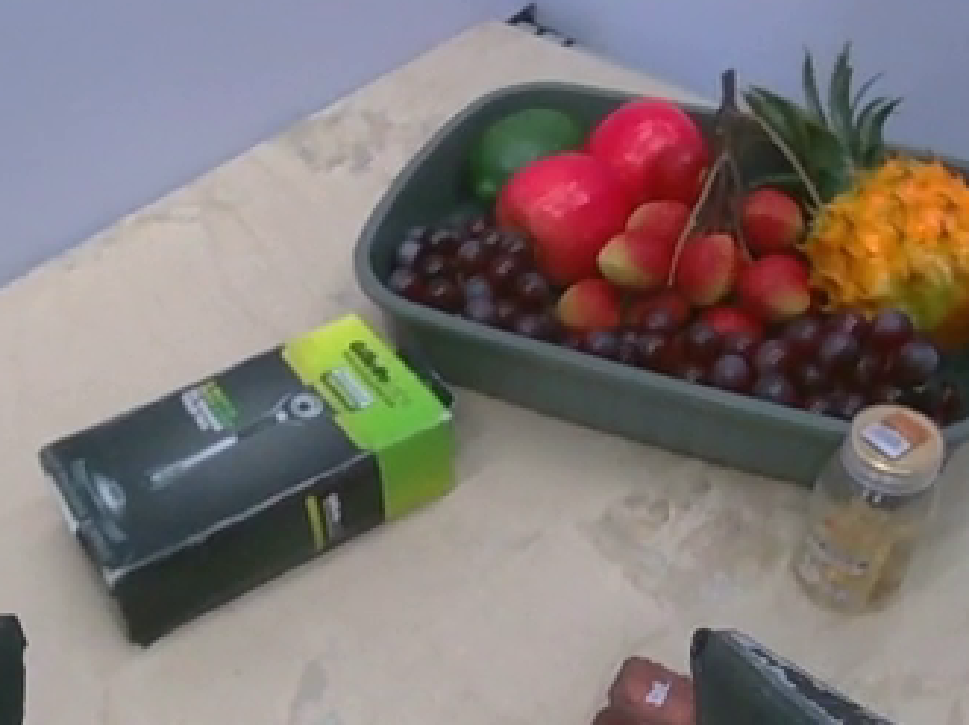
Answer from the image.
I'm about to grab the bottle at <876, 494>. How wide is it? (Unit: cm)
About 4.8 centimeters
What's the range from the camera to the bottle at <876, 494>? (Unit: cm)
About 48.3 centimeters
